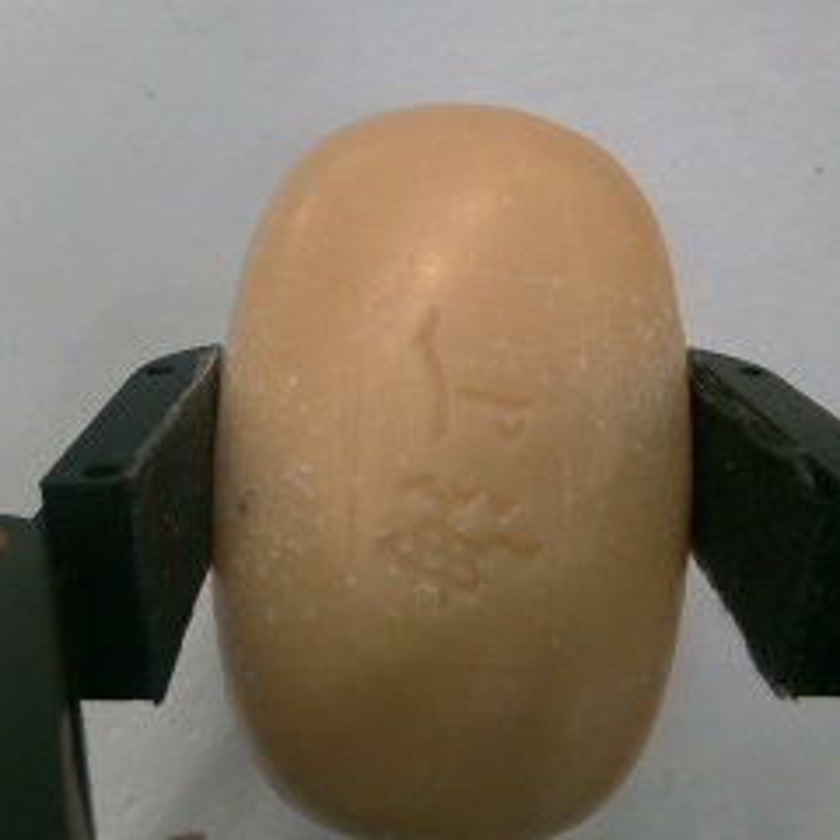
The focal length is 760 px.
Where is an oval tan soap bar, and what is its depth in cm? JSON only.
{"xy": [453, 474], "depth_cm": 7.6}
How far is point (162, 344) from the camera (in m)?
0.157
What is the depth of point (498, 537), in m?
0.077
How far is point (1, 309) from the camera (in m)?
0.159
